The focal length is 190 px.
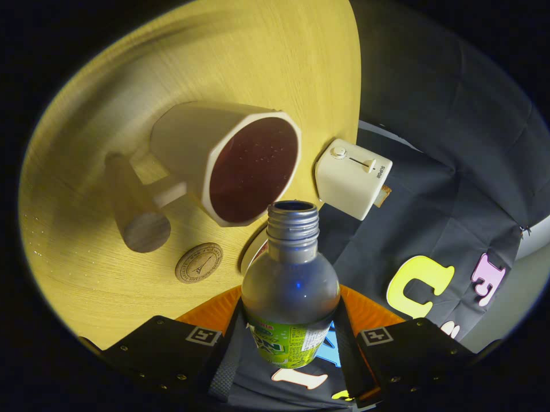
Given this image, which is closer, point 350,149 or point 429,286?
point 350,149

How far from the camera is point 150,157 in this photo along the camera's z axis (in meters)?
0.14

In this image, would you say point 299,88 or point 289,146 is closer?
point 289,146

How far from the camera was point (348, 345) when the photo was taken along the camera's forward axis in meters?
0.07

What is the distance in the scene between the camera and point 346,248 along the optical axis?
65.6 centimetres

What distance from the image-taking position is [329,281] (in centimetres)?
9.7

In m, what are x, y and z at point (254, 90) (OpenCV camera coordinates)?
(-0.028, -0.155, 0.180)

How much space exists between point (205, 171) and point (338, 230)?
2.244ft

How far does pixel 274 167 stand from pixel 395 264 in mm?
711

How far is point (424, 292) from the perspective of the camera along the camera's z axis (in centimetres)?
50.3

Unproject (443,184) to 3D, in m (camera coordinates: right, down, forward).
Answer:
(0.818, -0.136, 0.642)

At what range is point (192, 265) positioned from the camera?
239 mm

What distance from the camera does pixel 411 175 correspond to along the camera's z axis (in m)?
0.70

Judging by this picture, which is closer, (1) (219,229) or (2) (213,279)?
(1) (219,229)

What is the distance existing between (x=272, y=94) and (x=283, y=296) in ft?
0.82

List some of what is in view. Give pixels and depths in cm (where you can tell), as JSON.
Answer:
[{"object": "cream cup", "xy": [192, 142], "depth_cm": 8.2}, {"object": "clear plastic bottle", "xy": [290, 286]}, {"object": "small round wooden coaster", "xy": [199, 263], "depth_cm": 25.0}, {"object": "yellow wooden table", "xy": [244, 57]}]

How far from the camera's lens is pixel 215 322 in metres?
0.08

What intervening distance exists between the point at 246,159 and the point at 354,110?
0.48 metres
